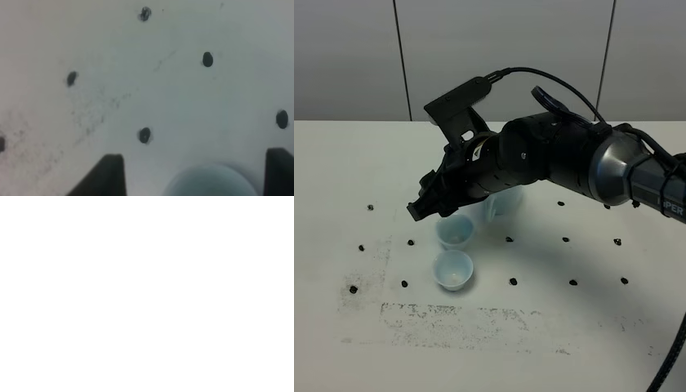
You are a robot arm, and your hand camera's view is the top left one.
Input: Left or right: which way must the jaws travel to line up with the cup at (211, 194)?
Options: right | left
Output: right
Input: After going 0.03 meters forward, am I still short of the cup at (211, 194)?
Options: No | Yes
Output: Yes
